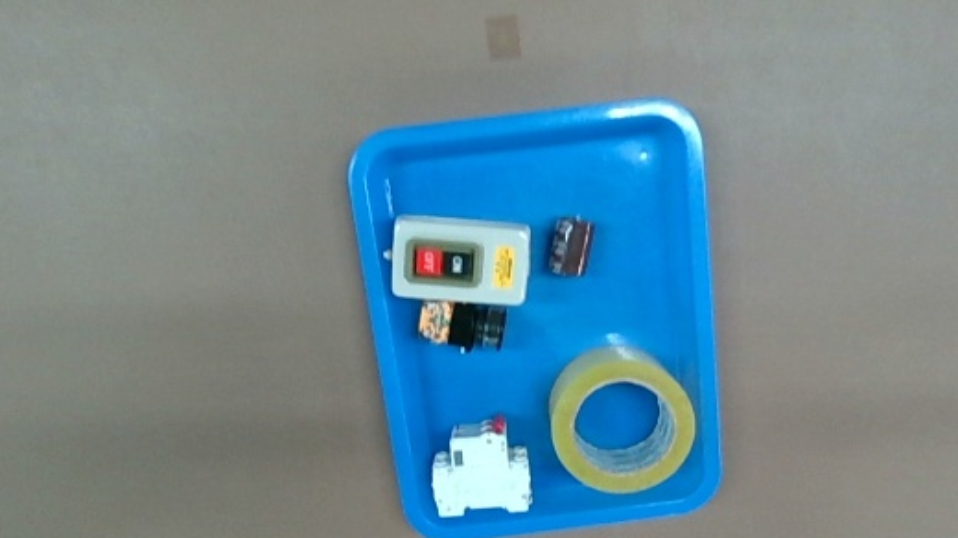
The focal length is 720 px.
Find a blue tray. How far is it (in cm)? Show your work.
Pixel: (621, 166)
Edges: (520, 115), (567, 527)
Apparent size = √((567 - 520)² + (527 - 115)²) = 415 px
Real size ≈ 33.0 cm
Distance = focal length · real size / apparent size = 720 · 33.0 / 415 = 57.3 cm
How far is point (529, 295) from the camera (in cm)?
58.0
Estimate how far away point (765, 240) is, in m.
0.577
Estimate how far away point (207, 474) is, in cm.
60.7
